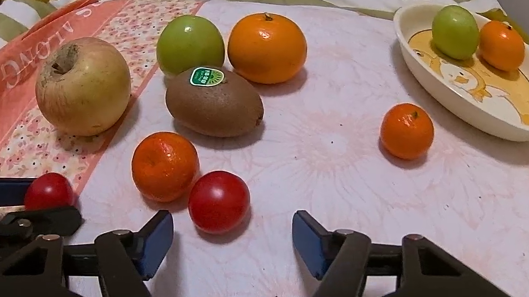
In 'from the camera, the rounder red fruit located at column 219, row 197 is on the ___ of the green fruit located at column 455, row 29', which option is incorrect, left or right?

Right

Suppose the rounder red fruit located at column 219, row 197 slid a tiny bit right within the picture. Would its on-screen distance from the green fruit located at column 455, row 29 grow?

No

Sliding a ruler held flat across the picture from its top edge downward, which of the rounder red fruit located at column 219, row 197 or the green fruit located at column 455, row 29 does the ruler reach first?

The green fruit

